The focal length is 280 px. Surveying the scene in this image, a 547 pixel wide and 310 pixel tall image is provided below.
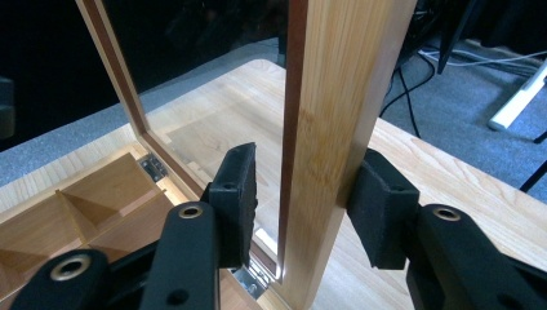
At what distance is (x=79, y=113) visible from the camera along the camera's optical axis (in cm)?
129.3

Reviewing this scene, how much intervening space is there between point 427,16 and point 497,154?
2.604 feet

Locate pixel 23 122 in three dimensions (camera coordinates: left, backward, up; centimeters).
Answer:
(104.4, -116.6, 13.6)

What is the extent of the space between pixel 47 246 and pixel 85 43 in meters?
1.164

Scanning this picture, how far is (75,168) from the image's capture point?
36.4 centimetres

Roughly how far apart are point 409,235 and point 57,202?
0.953 feet

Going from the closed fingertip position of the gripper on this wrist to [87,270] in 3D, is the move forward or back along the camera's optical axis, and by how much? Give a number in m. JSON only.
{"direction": "back", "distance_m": 0.059}

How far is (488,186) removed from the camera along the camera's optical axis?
32.1 cm

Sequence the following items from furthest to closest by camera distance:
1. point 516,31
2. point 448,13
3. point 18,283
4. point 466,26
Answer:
1. point 466,26
2. point 516,31
3. point 448,13
4. point 18,283

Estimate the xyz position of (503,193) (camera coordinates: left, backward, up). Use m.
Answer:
(-0.261, -0.314, -0.043)

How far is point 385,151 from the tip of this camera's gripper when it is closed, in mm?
285

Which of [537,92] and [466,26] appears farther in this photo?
[466,26]

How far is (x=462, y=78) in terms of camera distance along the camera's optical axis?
1.494m

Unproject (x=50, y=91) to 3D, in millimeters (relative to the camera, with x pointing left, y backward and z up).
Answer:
(925, -1159, 265)

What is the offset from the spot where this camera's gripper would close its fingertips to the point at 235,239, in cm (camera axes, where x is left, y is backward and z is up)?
(1.9, 3.6, -1.6)

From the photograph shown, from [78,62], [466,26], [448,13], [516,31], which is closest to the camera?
[78,62]

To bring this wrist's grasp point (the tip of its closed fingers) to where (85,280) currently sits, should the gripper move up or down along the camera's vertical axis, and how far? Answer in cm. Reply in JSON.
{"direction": "down", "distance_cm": 1.7}

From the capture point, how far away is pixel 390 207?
0.074 m

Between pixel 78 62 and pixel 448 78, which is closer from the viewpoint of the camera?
pixel 78 62

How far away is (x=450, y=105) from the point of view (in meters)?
1.352

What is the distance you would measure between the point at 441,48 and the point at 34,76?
70.66 inches

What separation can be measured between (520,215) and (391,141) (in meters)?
0.154

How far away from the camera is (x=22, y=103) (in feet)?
3.683

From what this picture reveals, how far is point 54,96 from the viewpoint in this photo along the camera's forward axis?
118.2cm

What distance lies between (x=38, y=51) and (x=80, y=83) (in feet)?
0.623

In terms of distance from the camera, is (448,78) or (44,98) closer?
(44,98)

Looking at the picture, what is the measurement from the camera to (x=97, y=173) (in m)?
0.265
